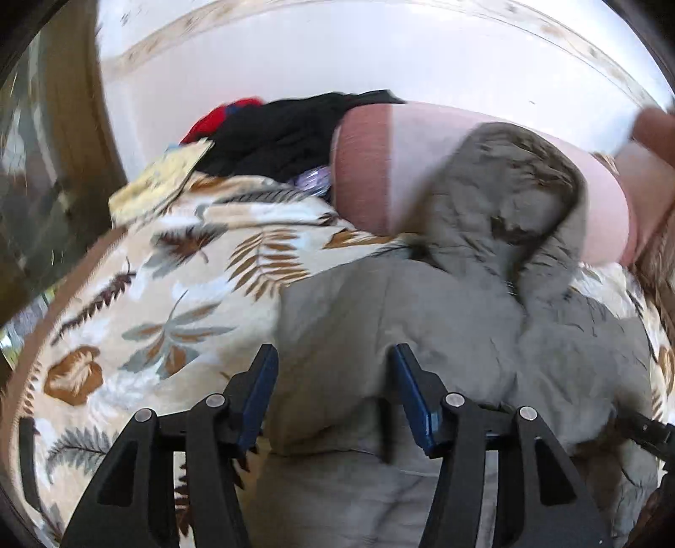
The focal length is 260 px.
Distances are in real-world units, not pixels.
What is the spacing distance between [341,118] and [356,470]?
0.574m

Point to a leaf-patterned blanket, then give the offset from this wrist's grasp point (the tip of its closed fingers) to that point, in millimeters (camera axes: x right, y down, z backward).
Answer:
(148, 302), offset (-287, -4, -191)

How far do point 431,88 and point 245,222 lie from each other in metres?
0.566

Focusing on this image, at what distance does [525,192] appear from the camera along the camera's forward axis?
0.321 meters

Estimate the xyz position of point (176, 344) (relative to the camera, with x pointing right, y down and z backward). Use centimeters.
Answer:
(-20.0, 7.7, -27.5)

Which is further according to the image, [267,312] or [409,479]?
[267,312]

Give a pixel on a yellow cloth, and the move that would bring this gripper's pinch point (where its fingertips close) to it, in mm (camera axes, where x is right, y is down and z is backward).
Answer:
(160, 185), offset (-421, -269, -355)

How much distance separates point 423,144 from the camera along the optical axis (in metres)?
0.383

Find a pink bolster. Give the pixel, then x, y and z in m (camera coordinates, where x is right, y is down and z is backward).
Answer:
(367,168), at (0.055, -0.200, -0.421)

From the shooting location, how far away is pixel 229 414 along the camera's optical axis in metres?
0.069

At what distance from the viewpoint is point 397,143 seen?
39.2 centimetres

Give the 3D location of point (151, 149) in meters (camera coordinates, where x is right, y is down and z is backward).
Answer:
(-0.710, -0.513, -0.712)

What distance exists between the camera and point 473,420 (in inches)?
2.38

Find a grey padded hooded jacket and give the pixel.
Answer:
[422, 328]

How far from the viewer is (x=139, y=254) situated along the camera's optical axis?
39.1 centimetres

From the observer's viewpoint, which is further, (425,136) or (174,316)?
(425,136)

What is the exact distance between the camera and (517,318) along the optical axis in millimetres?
261

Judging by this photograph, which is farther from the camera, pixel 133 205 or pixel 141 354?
pixel 133 205

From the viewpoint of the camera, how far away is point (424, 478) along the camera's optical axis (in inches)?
5.99

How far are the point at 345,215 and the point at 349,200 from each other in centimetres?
3.2

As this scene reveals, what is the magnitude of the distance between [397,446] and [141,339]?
1.097ft
